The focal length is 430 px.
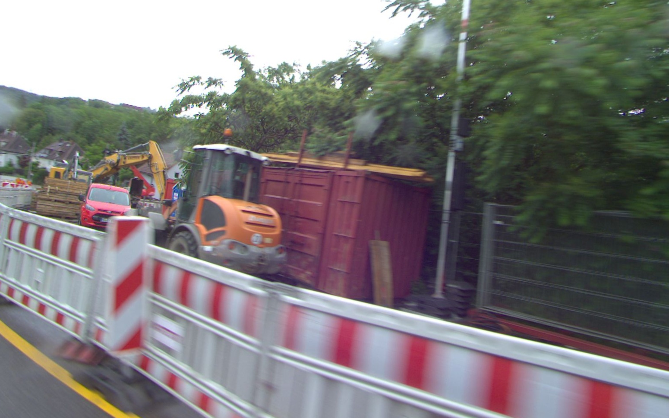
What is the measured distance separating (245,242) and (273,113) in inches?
201

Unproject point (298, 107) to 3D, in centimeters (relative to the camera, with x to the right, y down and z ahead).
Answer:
(-102, -278, 1201)

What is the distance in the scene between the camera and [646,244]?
6.67 metres

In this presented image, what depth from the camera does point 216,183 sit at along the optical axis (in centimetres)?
791

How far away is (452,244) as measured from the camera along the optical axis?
918cm

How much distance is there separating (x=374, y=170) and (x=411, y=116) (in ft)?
3.81

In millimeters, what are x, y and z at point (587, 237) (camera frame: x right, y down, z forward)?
(4352, 480, 7531)

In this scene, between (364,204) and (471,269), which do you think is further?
(471,269)

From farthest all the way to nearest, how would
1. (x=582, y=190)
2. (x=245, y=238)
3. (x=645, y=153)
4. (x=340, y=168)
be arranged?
(x=340, y=168) → (x=245, y=238) → (x=582, y=190) → (x=645, y=153)

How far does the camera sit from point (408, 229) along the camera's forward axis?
8.68 meters

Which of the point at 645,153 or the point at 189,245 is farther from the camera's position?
the point at 189,245

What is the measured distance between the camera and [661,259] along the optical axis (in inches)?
259

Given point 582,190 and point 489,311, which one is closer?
point 582,190

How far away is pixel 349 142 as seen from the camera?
870 centimetres

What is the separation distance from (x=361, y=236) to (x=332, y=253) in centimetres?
66

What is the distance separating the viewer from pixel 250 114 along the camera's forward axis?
15885mm

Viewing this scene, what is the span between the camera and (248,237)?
24.2 ft

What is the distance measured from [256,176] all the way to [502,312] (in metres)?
5.22

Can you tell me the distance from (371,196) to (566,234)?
134 inches

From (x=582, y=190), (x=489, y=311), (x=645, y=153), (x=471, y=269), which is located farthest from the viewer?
(x=471, y=269)

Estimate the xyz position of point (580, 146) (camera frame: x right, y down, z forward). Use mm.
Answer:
(3886, -955, 6907)

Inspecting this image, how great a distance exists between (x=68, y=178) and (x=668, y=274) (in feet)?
84.0

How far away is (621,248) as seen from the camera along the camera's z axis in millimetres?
6905
